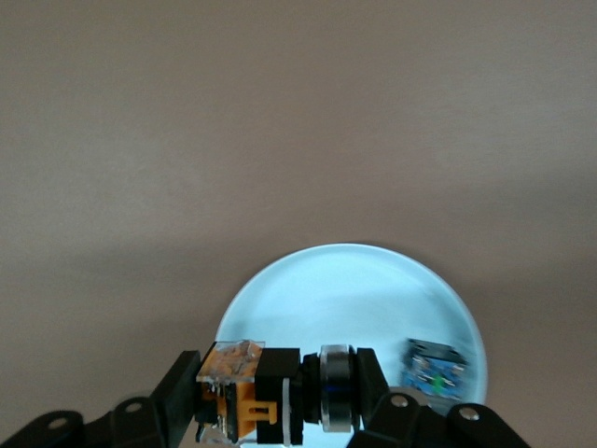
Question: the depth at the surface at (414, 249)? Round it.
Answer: 25 cm

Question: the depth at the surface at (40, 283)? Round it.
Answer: 28 cm

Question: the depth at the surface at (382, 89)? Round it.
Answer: 24 cm

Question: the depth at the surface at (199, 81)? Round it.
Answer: 25 cm

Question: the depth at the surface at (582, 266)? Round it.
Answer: 25 cm

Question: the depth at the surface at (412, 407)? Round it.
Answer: 11 cm

